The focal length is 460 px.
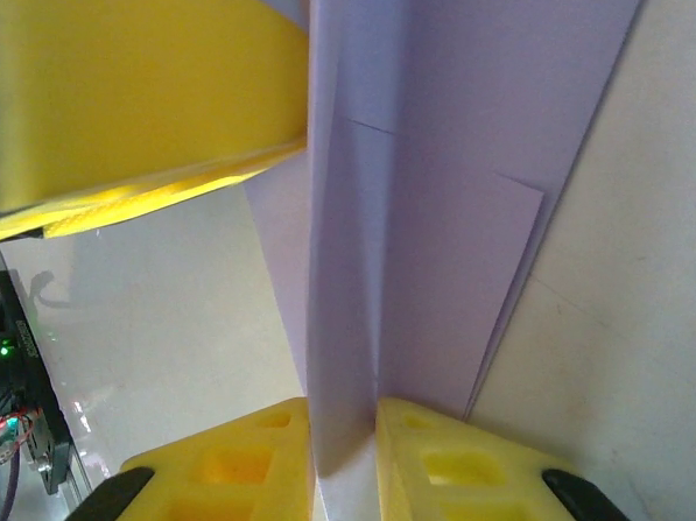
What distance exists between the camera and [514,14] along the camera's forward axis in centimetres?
6.9

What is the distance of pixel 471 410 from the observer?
8.4 centimetres

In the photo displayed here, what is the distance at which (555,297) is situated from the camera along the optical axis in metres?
0.07

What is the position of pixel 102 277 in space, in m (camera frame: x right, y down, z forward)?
(-0.121, 0.009, 0.224)

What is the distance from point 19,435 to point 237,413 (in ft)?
1.09

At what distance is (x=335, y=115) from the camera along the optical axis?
9.0 centimetres

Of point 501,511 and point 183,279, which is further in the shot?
point 183,279

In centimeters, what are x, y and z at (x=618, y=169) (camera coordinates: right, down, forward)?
(3.7, -1.2, 6.2)

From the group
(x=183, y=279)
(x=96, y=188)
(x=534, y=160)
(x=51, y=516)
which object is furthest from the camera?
(x=51, y=516)

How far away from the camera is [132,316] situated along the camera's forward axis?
200 millimetres

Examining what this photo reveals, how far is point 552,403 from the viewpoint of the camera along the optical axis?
73mm

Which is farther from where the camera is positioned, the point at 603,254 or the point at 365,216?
the point at 365,216

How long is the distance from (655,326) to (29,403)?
16.44 inches

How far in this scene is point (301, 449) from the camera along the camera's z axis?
0.230 feet

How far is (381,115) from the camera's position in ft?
0.28

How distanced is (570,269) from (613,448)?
0.088 feet

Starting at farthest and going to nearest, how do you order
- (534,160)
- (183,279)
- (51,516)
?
1. (51,516)
2. (183,279)
3. (534,160)

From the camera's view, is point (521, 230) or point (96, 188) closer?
point (96, 188)

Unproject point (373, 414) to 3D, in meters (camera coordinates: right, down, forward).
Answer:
(0.005, 0.032, 0.095)

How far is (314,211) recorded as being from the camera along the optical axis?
9.6 cm

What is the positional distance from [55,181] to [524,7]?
68 millimetres

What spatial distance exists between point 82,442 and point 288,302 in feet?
0.84

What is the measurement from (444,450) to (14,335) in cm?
41.3
